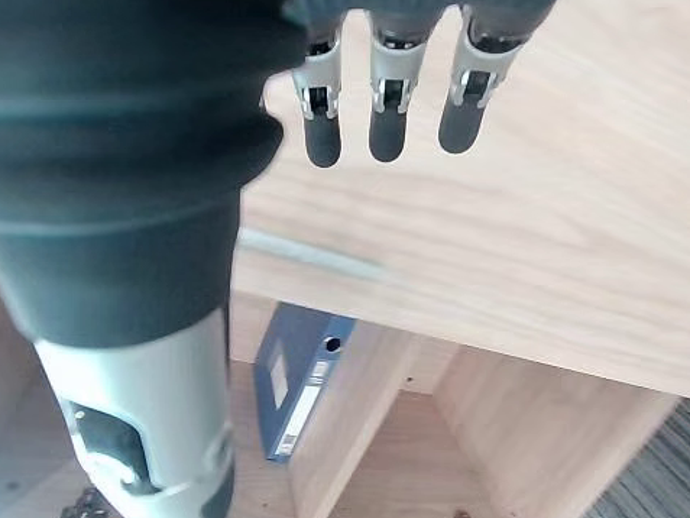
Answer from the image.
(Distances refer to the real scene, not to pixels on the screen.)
From the spot at (538, 239) to the spot at (686, 511) it is 532 mm.
Ranking the spot at (538, 239) and the spot at (18, 301) by depth, the farther comes out as the spot at (538, 239).
As the crow flies, the spot at (447, 426) to the spot at (18, 301) is 781 mm.
Between the spot at (686, 511) and the spot at (116, 363), the one that lies farther from the camera is the spot at (686, 511).
Checking the spot at (489, 476) against the spot at (373, 512), the one with less depth is the spot at (373, 512).
